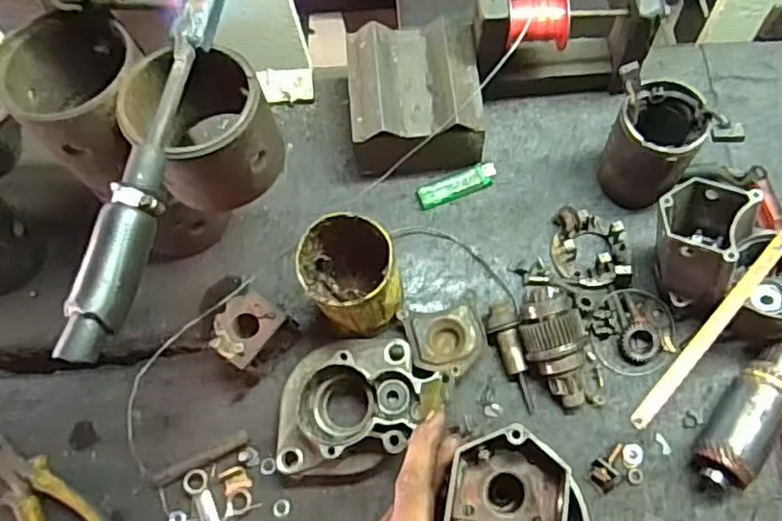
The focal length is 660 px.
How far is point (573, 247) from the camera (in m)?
0.583
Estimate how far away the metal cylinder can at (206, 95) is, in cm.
44.4
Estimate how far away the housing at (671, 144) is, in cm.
59.2
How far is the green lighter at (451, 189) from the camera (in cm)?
64.2
